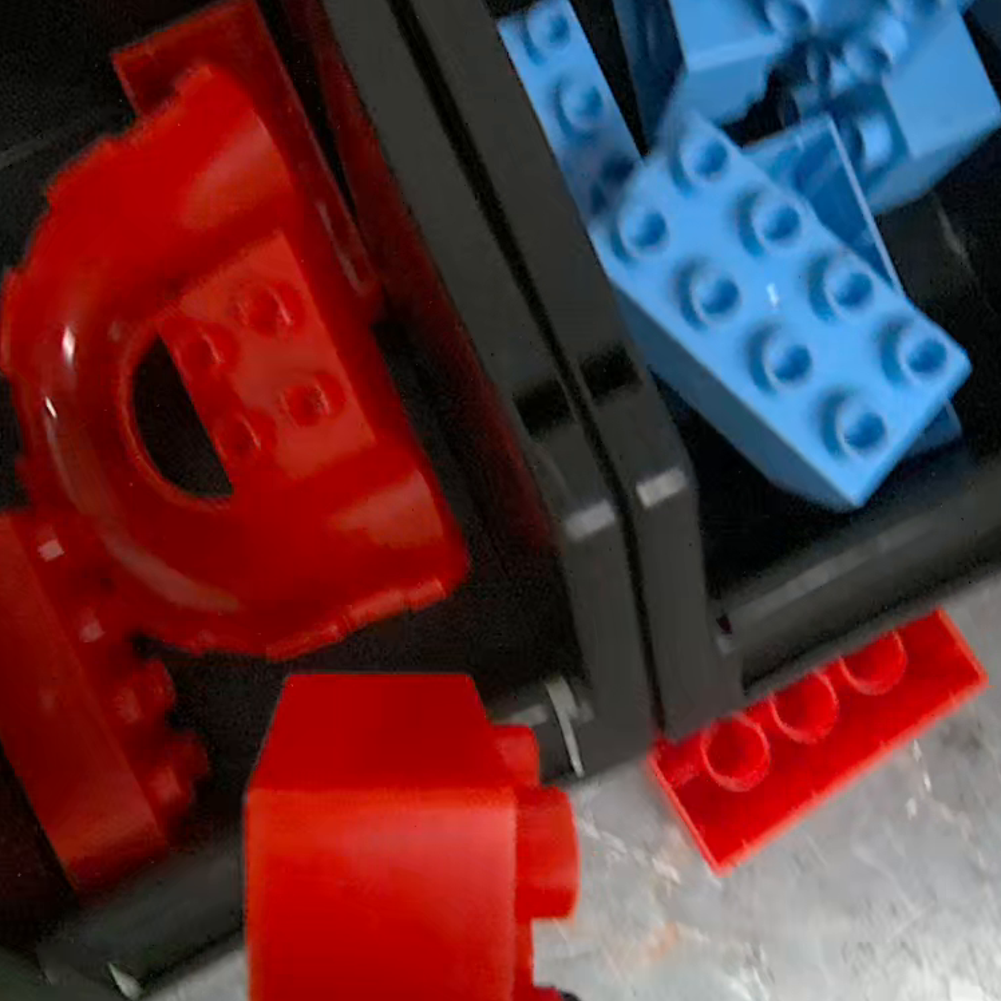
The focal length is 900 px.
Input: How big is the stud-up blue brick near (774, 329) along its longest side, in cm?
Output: About 6.3 centimetres.
